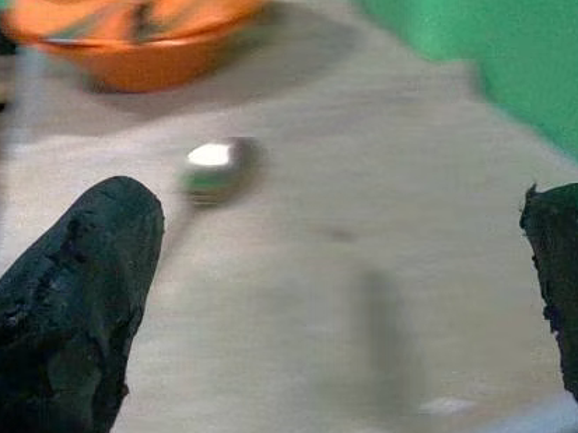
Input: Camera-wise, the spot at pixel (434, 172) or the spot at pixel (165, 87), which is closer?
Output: the spot at pixel (434, 172)
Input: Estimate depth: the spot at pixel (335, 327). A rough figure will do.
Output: about 9 inches
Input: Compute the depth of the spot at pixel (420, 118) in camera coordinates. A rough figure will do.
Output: about 15 inches
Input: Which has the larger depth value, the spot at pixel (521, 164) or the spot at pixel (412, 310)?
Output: the spot at pixel (521, 164)
